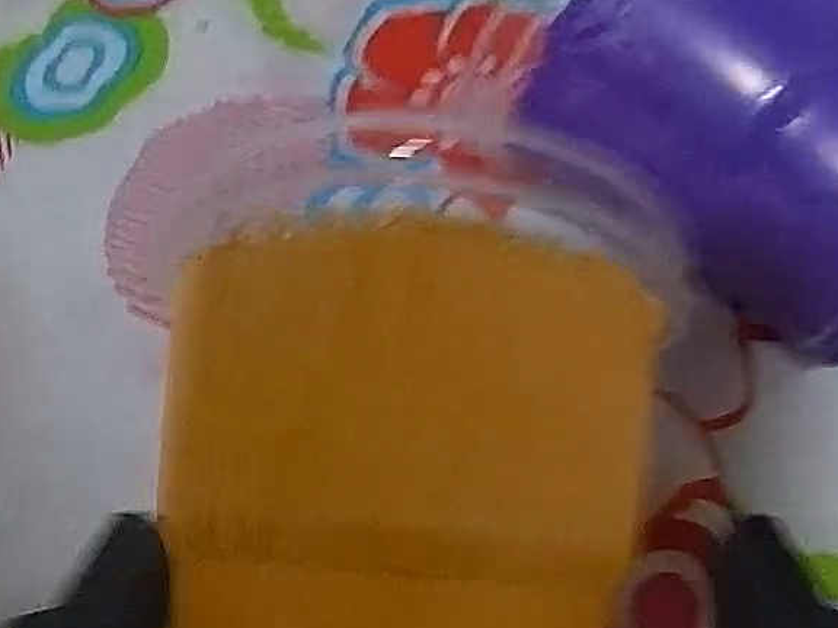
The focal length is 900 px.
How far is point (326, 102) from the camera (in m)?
0.196
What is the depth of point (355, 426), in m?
0.089
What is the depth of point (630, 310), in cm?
10.2
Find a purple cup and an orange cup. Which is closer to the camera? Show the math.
Purple cup: pixel (754, 131), depth ≈ 12.9 cm
Orange cup: pixel (406, 538), depth ≈ 8.6 cm
Depths: 8.6 < 12.9
Closer to the camera: orange cup
